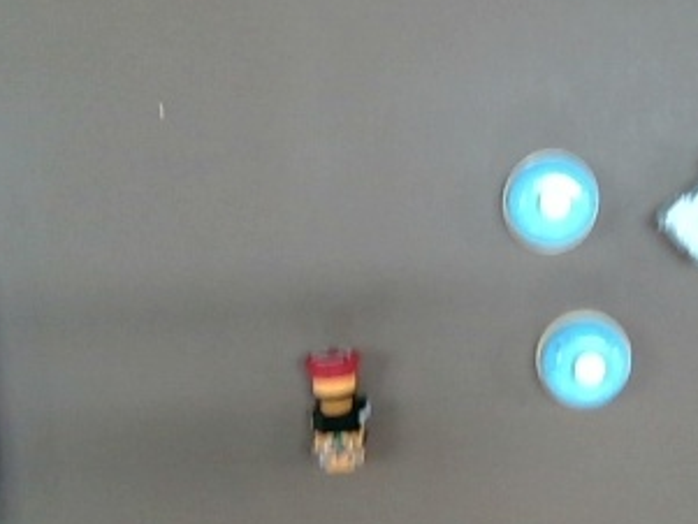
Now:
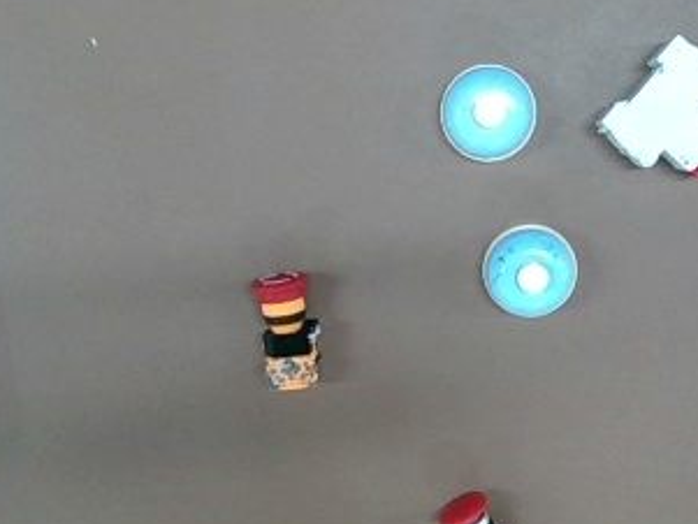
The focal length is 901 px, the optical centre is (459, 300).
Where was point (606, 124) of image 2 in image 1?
[668, 219]
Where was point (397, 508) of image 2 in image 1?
out of view
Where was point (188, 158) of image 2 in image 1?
[248, 231]
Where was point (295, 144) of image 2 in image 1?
[356, 222]
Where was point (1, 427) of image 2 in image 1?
[37, 491]
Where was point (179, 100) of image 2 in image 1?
[243, 173]
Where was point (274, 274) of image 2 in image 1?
[326, 350]
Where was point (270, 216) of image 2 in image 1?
[325, 292]
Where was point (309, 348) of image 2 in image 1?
[358, 428]
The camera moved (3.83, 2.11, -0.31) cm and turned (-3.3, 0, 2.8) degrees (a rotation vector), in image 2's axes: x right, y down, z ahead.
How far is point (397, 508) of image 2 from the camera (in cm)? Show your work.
Match in image 1: out of view, so can't triangulate
Estimated depth: about 65.9 cm
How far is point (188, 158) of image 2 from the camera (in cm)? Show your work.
Match in image 1: (248, 231)
Lens distortion: small
Without the rotation = (248, 231) rotated by (3.3, 0, -2.8) degrees = (242, 189)
Shift in x = 242 - 188 = 54 px
Pixels from centre = 242 - 459 = -217 px
Depth = (focal length * move right - pixels from centre * move ahead) / shift = (901 * 3.83 - (-217) * (-0.31)) / 54 = (3450.83 - 67.27) / 54 = 3383.56 / 54 = 62.7 cm
